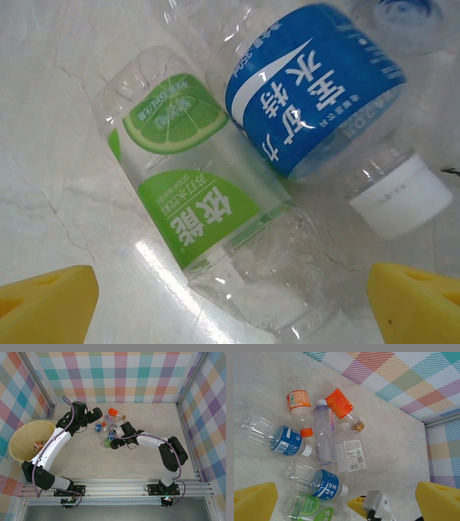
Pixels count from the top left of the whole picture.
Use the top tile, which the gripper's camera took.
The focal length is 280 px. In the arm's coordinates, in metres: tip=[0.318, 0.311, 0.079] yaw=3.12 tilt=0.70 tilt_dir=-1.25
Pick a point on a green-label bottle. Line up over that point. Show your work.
Green-label bottle: at (194, 207)
Where the gripper would land: (239, 273)
Offset right in the image ≈ -0.017 m
Offset up in the image ≈ 0.025 m
Image right, in the arm's axes = (cos(yaw), sin(yaw)) = (cos(3.12), sin(3.12)) = (-1.000, 0.022)
Image up, in the arm's axes = (-sin(yaw), cos(yaw)) = (-0.022, -1.000)
Move = offset right × image right + offset up × image up = -0.017 × (-1.000, 0.022) + 0.025 × (-0.022, -1.000) = (0.016, -0.025) m
New position = tip + move = (0.318, 0.311) + (0.016, -0.025) = (0.334, 0.286) m
Length of the move = √(0.016² + (-0.025)²) = 0.030 m
Lined up already (within 0.02 m)? 0.030 ≥ 0.02, so no
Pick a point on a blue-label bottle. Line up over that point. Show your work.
Blue-label bottle: at (317, 114)
Where the gripper would land: (239, 273)
Offset right in the image ≈ 0.031 m
Offset up in the image ≈ 0.054 m
Image right, in the arm's axes = (cos(yaw), sin(yaw)) = (cos(3.12), sin(3.12)) = (-1.000, 0.022)
Image up, in the arm's axes = (-sin(yaw), cos(yaw)) = (-0.022, -1.000)
Move = offset right × image right + offset up × image up = 0.031 × (-1.000, 0.022) + 0.054 × (-0.022, -1.000) = (-0.032, -0.053) m
New position = tip + move = (0.318, 0.311) + (-0.032, -0.053) = (0.286, 0.258) m
Length of the move = √((-0.032)² + (-0.053)²) = 0.062 m
Lined up already (within 0.02 m)? 0.062 ≥ 0.02, so no
